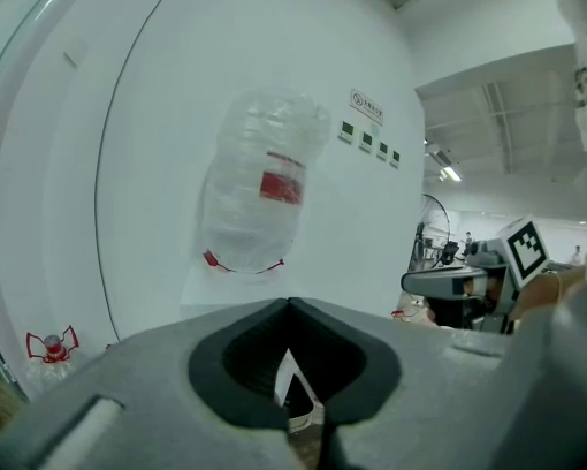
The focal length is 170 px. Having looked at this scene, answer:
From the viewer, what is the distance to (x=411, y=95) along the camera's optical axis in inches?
35.77

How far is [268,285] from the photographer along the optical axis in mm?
439

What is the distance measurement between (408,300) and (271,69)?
3.230 m

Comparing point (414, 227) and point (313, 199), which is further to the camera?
point (414, 227)

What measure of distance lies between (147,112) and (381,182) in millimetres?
1070

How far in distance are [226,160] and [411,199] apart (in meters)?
1.157

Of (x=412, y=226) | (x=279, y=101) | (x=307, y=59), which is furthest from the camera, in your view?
(x=412, y=226)

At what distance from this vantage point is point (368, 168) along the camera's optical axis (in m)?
0.800

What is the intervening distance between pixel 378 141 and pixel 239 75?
743 mm

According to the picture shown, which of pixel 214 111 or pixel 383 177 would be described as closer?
pixel 214 111

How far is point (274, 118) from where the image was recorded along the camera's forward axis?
0.321m

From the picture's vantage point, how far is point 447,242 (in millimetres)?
4428

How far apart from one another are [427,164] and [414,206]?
3.817 m

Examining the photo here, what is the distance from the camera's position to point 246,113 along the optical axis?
31.7 cm

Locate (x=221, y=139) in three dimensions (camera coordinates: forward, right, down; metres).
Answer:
(0.334, -0.161, -0.209)

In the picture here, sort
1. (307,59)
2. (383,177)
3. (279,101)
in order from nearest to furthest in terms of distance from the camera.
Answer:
(279,101), (307,59), (383,177)

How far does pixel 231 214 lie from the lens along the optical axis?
347 mm

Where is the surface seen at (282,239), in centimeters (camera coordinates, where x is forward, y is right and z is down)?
(42.0, -2.6, 1.0)

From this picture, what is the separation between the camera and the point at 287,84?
0.545m

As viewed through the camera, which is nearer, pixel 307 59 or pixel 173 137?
pixel 173 137

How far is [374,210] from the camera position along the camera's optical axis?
33.96 inches

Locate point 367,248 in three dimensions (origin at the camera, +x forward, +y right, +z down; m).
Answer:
(0.885, 0.392, 0.075)

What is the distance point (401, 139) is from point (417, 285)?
3.594 feet
